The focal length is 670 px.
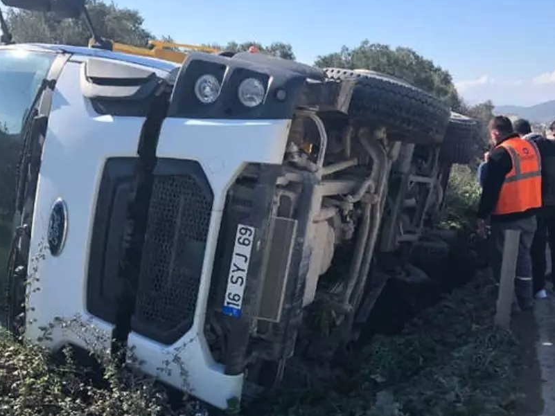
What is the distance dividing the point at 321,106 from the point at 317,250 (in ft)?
2.57

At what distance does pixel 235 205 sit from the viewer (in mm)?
3197

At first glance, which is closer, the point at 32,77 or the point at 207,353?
the point at 207,353

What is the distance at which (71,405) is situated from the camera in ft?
10.2

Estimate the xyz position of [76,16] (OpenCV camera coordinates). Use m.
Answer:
(-1.32, -1.26, 4.52)

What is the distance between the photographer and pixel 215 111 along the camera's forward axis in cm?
318

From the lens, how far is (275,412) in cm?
331

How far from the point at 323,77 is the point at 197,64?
2.09ft

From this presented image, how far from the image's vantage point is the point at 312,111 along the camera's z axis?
336 cm

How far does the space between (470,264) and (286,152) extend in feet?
13.3

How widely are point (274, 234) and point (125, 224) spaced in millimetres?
760

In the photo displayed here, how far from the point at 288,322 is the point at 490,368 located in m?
1.40

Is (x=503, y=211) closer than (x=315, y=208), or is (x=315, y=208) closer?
(x=315, y=208)

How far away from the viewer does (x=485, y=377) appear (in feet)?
12.6

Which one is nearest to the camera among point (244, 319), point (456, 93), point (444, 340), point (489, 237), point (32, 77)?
point (244, 319)

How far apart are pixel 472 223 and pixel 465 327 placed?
3.51 meters

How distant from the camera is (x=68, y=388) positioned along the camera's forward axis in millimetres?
3306

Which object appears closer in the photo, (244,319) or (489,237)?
(244,319)

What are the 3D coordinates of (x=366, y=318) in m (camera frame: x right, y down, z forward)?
(0.60, 0.75, 4.52)

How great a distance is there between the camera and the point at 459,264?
6.65 metres

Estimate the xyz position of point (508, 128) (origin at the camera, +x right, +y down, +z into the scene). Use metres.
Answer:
(1.91, -0.66, 5.52)

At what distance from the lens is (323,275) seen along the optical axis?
13.6 ft

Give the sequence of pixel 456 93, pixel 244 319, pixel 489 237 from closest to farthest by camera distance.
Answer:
1. pixel 244 319
2. pixel 489 237
3. pixel 456 93
